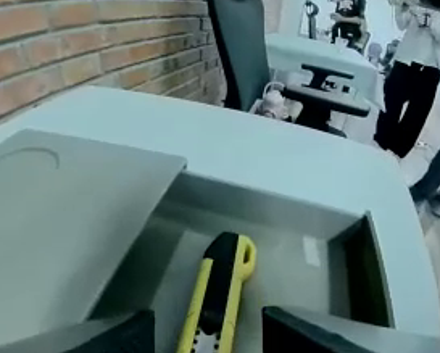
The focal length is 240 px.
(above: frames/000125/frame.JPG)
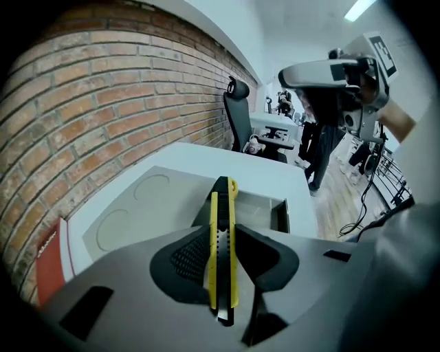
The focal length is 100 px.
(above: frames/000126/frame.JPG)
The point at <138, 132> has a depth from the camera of 32 centimetres.
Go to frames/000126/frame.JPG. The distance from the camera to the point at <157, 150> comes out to 43 centimetres.
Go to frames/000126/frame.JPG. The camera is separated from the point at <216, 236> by 10 centimetres.
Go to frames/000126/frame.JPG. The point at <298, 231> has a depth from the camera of 16 centimetres.
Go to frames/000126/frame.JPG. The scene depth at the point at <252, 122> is 125 centimetres.
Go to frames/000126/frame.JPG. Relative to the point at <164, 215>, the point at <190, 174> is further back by 7 centimetres.
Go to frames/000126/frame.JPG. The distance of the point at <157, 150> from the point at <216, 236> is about 47 centimetres.
